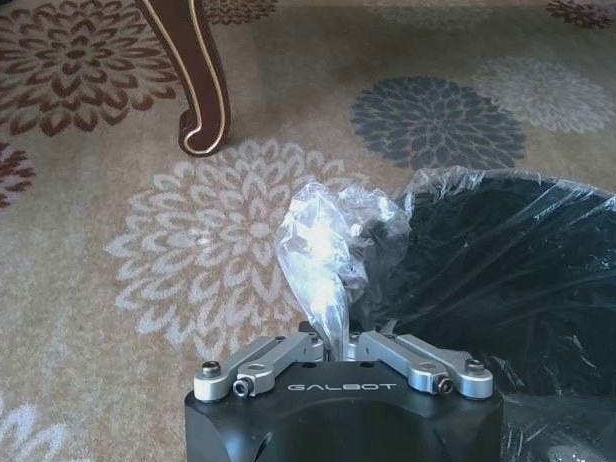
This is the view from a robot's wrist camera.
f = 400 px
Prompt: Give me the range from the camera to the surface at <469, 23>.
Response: 118.4 centimetres.

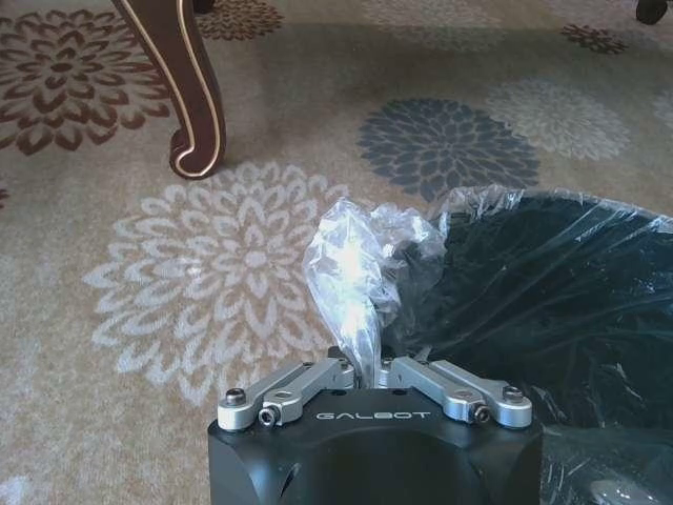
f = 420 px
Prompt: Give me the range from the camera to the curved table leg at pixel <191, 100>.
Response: 60.5 centimetres.

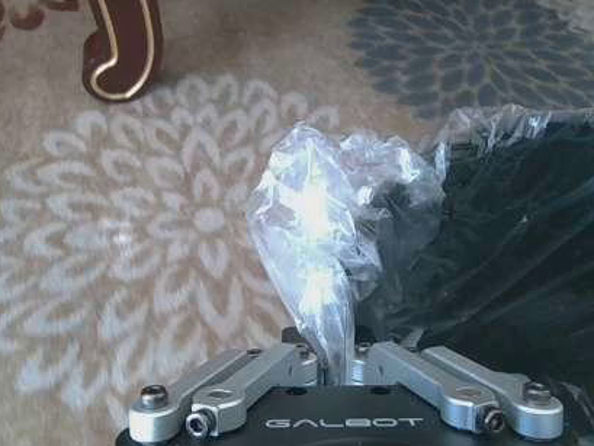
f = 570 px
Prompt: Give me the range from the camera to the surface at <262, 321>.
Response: 53.3 centimetres.

